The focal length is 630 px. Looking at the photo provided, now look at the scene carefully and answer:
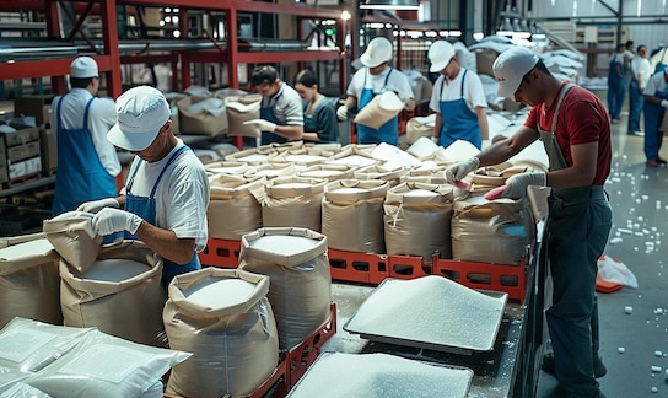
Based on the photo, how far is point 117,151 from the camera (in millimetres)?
5236

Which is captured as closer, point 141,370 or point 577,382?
point 141,370

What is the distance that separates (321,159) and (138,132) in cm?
184

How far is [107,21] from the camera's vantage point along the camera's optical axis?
4.58m

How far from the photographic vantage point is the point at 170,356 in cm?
159

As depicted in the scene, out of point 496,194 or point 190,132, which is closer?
point 496,194

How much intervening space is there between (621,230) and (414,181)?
16.2 feet

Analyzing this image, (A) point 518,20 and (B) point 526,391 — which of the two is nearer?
(B) point 526,391

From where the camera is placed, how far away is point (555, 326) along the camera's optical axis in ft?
11.4

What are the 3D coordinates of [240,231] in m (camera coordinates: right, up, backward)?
(-0.47, -0.16, -3.17)

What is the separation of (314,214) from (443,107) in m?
3.16

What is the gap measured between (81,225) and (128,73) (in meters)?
13.8

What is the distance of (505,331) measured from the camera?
8.23 feet

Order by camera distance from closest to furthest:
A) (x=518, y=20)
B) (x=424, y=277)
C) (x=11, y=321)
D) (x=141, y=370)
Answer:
(x=141, y=370) → (x=11, y=321) → (x=424, y=277) → (x=518, y=20)

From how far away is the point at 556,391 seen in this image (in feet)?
12.8

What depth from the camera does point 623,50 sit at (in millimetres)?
15711

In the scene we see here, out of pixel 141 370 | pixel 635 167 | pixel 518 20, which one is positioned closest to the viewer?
pixel 141 370

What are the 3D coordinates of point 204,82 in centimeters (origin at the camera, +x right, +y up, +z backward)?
(-215, 192, -1043)

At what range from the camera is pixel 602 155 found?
126 inches

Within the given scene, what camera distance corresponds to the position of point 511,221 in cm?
280

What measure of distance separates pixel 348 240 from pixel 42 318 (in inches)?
54.9

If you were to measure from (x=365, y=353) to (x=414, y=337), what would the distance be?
21 centimetres

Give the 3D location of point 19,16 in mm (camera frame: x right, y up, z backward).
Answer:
(-5582, 3232, -11081)
